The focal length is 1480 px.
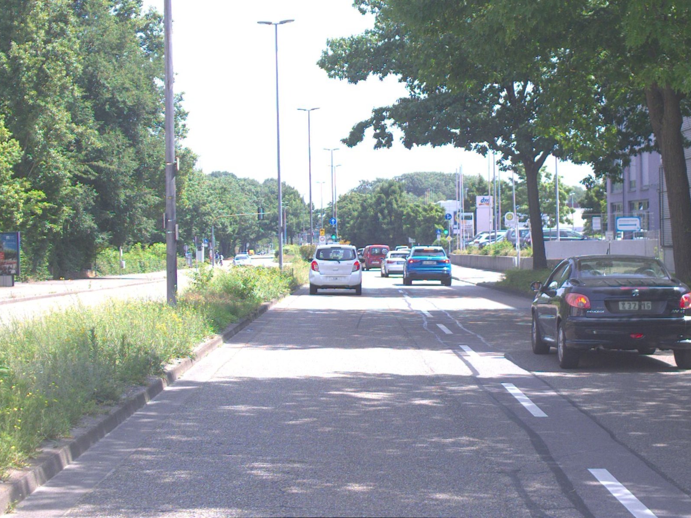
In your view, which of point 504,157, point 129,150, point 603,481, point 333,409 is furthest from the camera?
point 129,150

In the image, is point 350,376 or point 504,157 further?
point 504,157

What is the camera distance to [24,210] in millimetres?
60700

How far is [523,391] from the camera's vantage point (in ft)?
53.8

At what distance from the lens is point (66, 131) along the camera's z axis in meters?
70.6

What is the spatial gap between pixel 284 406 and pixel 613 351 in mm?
4308

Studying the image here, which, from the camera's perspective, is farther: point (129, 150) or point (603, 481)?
point (129, 150)

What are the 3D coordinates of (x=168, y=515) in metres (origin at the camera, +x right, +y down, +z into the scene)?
(-1.04, 1.49, 8.67)

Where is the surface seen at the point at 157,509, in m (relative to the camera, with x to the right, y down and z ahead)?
(-1.11, 1.47, 8.75)

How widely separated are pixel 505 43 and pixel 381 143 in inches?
956

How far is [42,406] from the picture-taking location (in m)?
11.0

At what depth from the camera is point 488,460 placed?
1108 centimetres

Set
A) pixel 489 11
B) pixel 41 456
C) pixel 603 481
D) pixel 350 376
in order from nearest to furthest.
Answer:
pixel 41 456, pixel 603 481, pixel 350 376, pixel 489 11

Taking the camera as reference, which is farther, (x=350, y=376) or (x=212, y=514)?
(x=350, y=376)

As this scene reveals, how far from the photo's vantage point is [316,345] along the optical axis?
23281mm

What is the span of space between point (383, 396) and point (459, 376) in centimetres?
283

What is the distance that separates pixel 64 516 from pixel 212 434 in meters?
3.91

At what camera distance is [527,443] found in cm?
1194

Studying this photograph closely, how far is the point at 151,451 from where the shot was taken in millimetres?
11231

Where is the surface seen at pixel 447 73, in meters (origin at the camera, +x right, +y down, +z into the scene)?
(2.22, -4.02, 32.23)

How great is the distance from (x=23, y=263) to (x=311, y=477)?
55.8m

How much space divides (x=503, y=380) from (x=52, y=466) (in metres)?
8.95

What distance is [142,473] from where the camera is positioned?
1018cm
